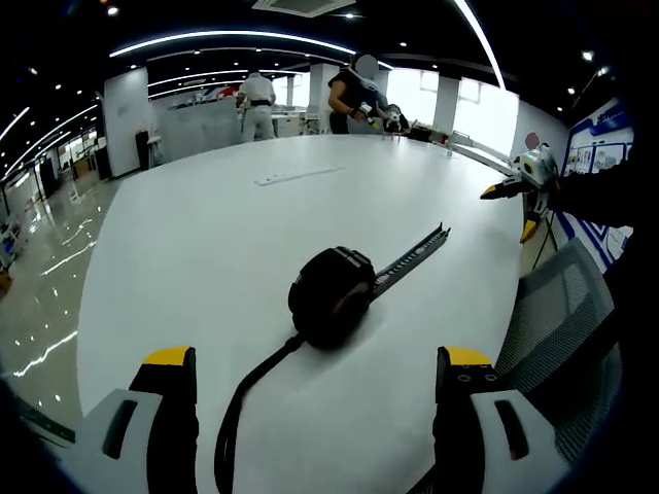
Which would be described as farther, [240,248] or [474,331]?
[240,248]

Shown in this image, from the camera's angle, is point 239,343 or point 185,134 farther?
point 185,134

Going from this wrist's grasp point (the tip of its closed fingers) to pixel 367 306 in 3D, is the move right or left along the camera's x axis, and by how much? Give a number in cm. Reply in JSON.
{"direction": "right", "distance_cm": 4.4}

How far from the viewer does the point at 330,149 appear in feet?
2.95

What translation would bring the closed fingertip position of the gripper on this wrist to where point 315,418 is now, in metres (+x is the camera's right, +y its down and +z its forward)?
(-0.011, 0.088, 0.034)

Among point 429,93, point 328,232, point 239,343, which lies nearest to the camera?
point 239,343

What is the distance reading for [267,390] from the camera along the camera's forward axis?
0.17 meters

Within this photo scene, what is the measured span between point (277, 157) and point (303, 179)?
0.26 meters

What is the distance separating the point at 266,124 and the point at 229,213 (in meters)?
2.75

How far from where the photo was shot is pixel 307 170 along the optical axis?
2.079 feet

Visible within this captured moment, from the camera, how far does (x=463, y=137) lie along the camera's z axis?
3.68m

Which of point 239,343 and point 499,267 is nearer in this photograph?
point 239,343

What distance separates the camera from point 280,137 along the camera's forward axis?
128.85 inches

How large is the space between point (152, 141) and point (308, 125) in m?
3.55

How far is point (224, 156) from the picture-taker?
30.45 inches

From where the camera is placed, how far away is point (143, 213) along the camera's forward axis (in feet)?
1.32

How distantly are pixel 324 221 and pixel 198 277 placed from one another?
0.24m

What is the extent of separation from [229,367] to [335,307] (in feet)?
0.41

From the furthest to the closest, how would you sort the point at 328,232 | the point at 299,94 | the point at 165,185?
the point at 299,94
the point at 165,185
the point at 328,232

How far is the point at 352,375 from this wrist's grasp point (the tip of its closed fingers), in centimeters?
9.6

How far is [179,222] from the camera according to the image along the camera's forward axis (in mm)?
373

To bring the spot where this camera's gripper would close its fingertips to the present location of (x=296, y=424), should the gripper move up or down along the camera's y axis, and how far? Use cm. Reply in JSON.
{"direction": "down", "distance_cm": 9.2}

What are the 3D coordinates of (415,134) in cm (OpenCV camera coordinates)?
(93.8, -120.5, 186.6)

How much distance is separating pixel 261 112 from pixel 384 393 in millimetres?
3044

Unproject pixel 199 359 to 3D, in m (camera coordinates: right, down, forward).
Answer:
(-0.130, 0.113, 0.178)

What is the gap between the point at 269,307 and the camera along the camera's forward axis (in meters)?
0.24

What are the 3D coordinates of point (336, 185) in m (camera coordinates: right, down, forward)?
(0.031, -0.171, 0.550)
